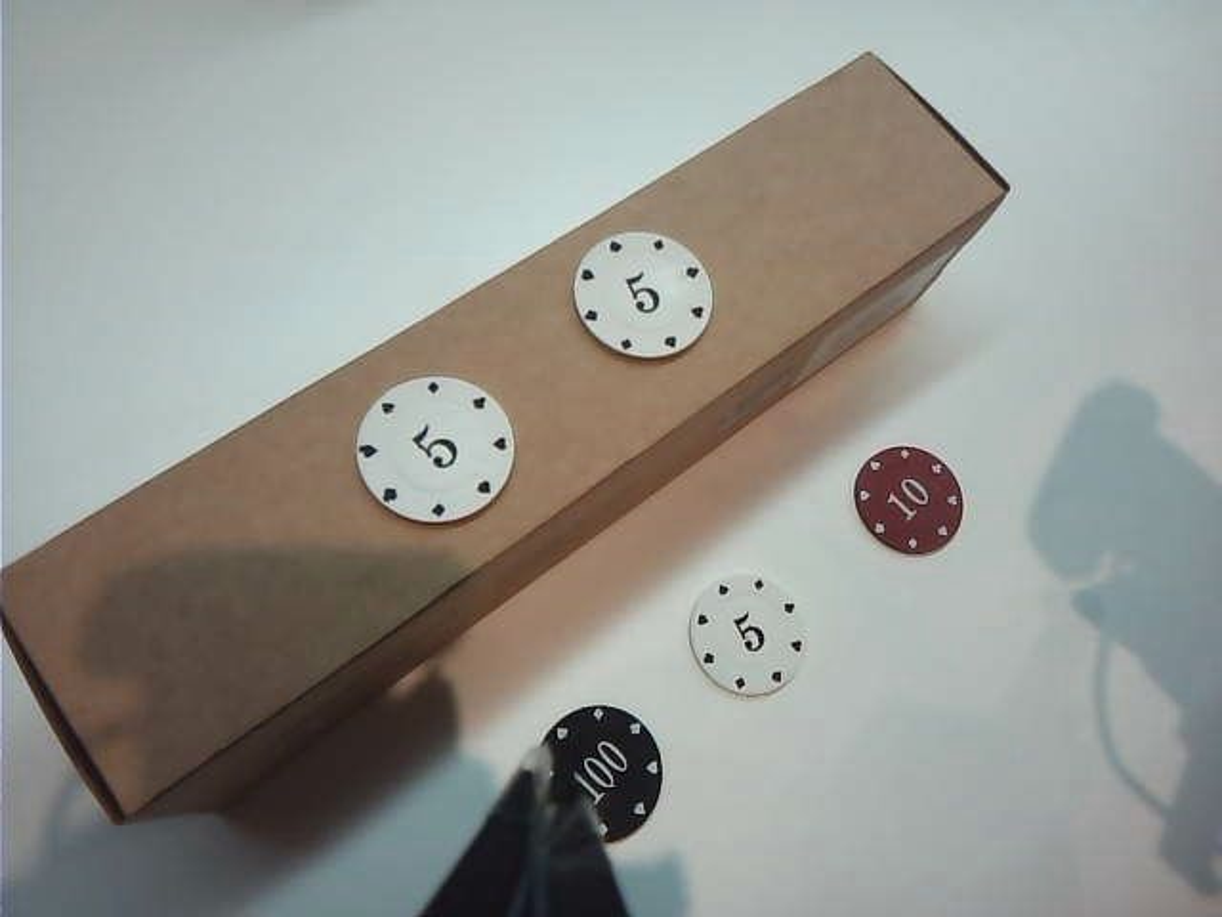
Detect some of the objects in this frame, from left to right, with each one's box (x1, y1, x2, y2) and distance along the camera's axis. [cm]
1. brown cardboard box: [4, 55, 1008, 820], 19.8 cm
2. white poker chip: [357, 376, 516, 523], 21.6 cm
3. black poker chip: [544, 705, 663, 842], 26.4 cm
4. white poker chip: [575, 231, 712, 359], 23.7 cm
5. white poker chip: [689, 575, 806, 695], 28.1 cm
6. red poker chip: [853, 445, 964, 554], 30.5 cm

